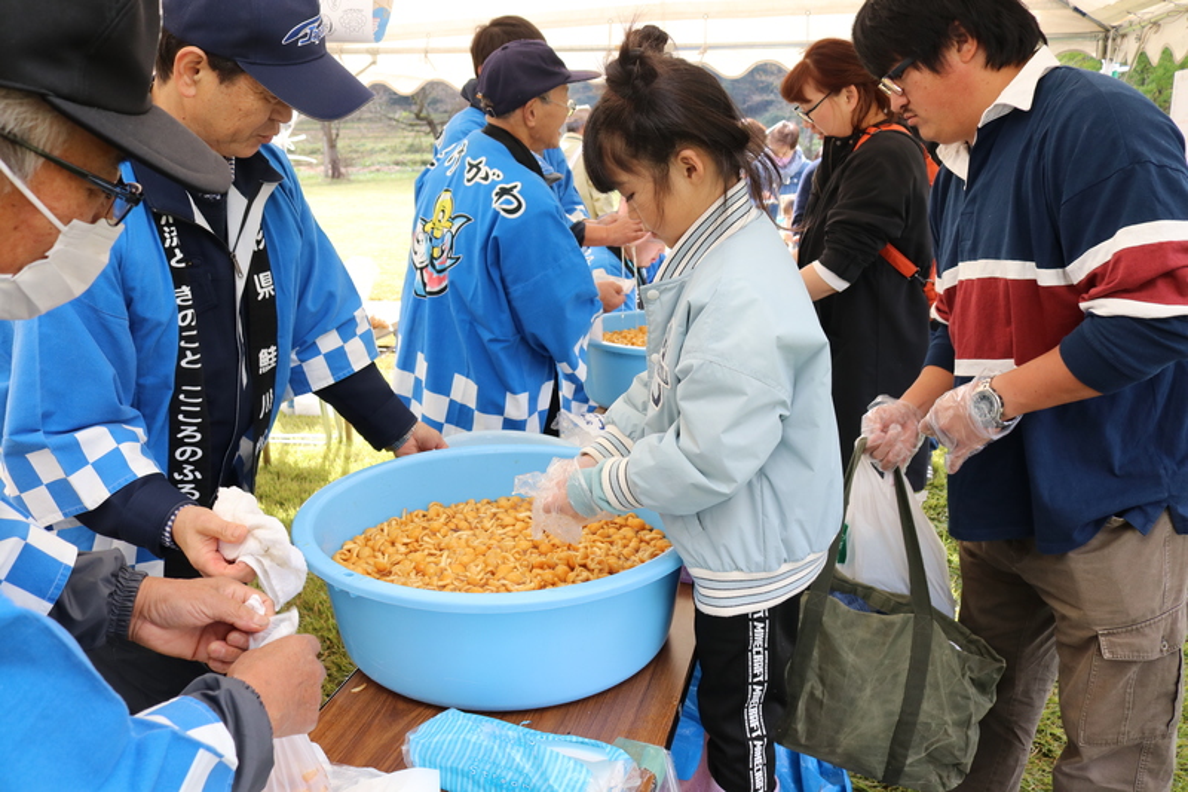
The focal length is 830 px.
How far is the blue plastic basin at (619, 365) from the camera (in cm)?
277.9
